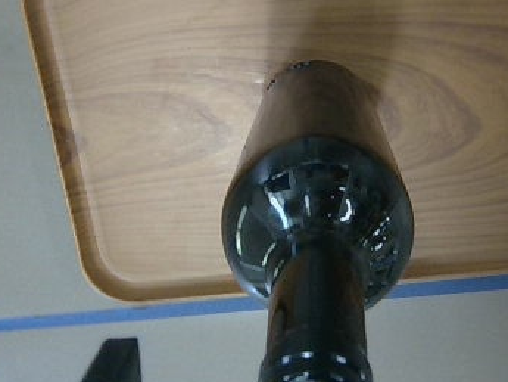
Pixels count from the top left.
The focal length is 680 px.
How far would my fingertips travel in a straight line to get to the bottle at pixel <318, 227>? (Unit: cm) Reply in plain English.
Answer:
The bottle at pixel <318, 227> lies roughly 6.6 cm from the fingertips.
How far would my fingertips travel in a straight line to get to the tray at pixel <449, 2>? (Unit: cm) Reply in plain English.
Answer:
The tray at pixel <449, 2> lies roughly 26.2 cm from the fingertips.
